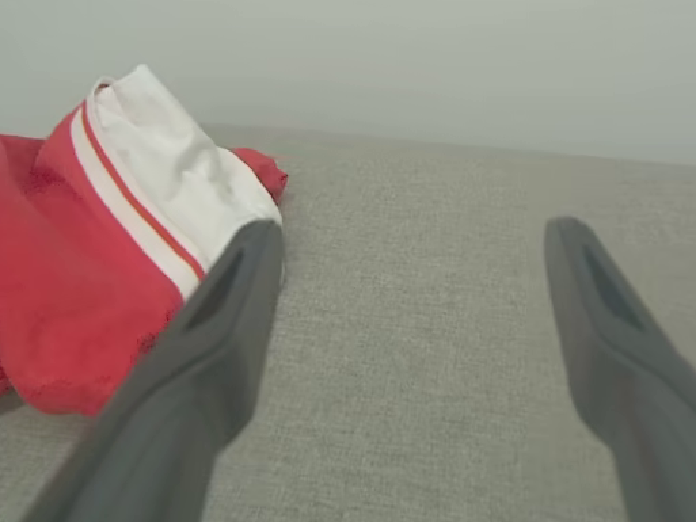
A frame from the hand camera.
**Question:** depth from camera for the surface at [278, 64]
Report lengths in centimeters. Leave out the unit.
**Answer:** 66.0

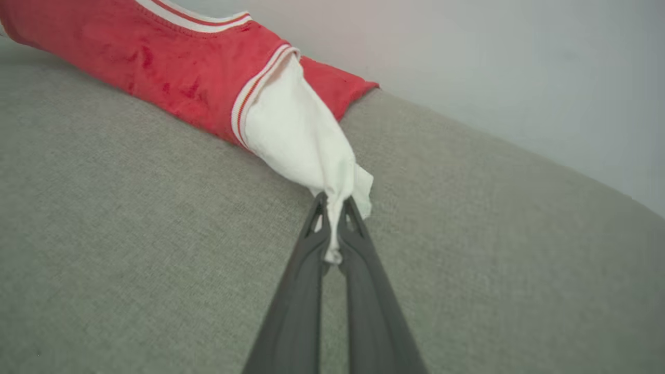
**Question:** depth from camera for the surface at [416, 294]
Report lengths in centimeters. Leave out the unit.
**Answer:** 15.5

